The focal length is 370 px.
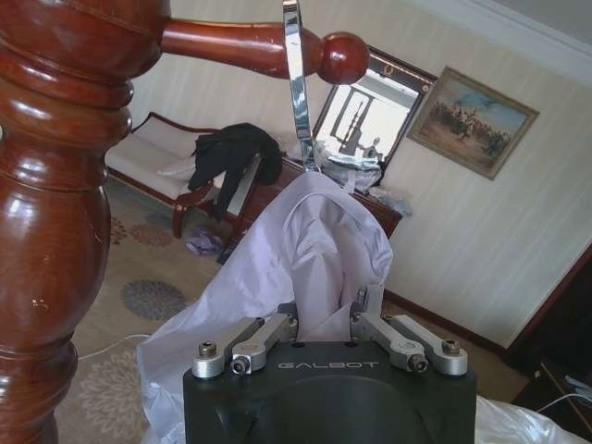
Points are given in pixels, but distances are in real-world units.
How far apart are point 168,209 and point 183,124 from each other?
814 mm

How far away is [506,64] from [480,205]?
3.739ft

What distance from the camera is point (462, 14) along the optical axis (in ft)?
9.152

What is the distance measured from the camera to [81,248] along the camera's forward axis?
239 millimetres

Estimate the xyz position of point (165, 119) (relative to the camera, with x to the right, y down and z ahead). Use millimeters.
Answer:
(-1229, -992, 3358)

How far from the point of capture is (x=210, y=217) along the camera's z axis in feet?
11.262

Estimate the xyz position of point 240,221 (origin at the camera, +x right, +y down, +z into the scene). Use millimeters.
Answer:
(-482, -45, 3041)

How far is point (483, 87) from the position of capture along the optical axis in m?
2.890

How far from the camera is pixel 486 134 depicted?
117.37 inches

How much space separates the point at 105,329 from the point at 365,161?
2.229 meters

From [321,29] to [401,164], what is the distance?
130.2 centimetres

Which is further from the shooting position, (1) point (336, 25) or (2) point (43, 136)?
(1) point (336, 25)

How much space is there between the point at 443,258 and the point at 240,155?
2.066 meters

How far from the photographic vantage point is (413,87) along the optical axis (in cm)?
294.0

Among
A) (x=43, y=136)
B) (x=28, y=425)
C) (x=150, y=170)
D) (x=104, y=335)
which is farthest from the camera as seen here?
(x=150, y=170)

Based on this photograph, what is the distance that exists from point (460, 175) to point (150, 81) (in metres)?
2.890

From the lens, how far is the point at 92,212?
24.1 cm

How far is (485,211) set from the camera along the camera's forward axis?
316.1 cm

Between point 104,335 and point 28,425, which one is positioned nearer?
point 28,425

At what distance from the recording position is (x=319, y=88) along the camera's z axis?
120.82 inches

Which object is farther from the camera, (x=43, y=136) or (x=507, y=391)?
(x=507, y=391)

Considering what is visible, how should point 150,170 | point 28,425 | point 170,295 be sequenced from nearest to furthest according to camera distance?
1. point 28,425
2. point 170,295
3. point 150,170

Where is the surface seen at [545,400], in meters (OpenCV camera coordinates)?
(1.376, 0.964, 2.011)
